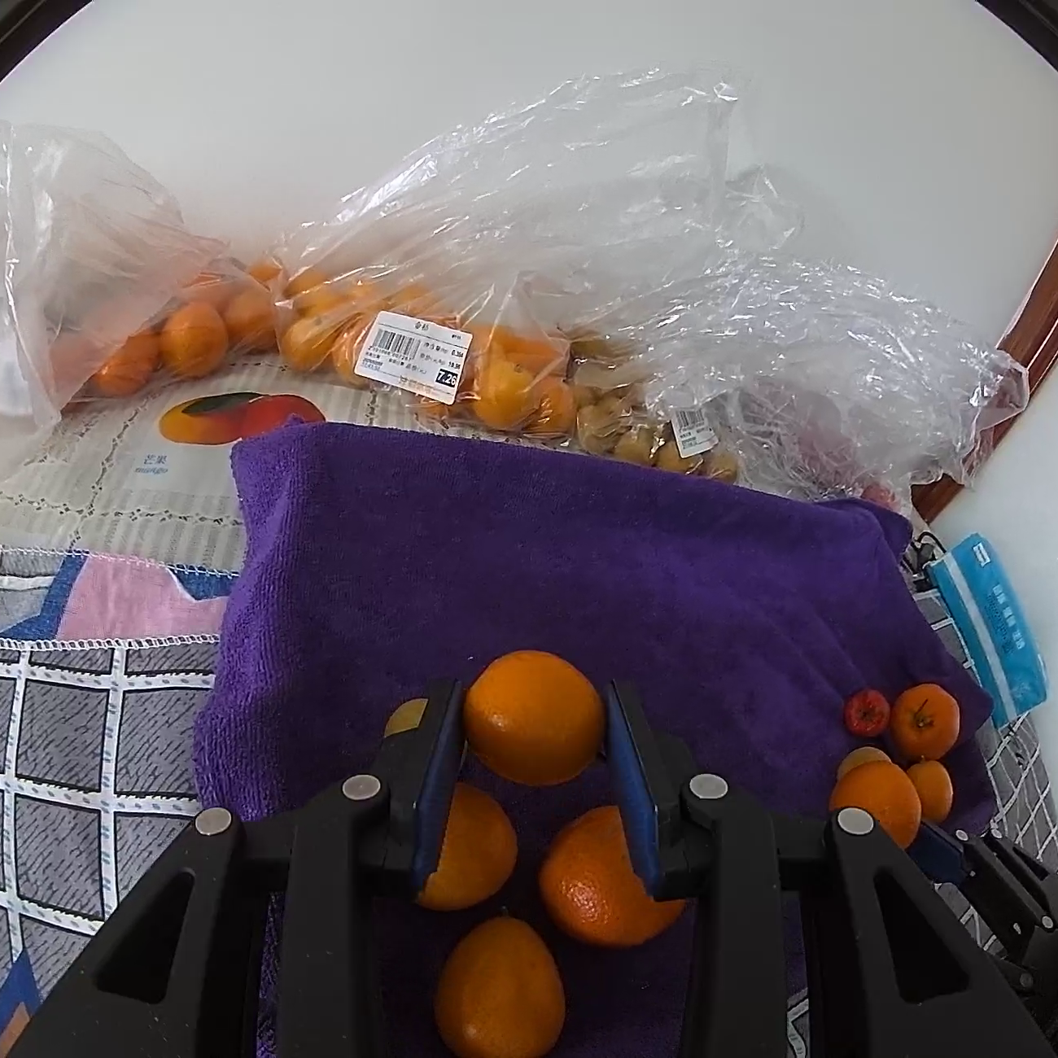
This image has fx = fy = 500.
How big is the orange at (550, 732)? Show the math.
Actual size ≈ 3.2 cm
Opposite edges: (479, 676), (590, 764)
Size in the image = sqrt((590 - 479)^2 + (764 - 676)^2) = 142 px
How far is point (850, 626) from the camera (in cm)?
24.2
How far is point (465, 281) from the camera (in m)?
0.22
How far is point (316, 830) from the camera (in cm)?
6.4
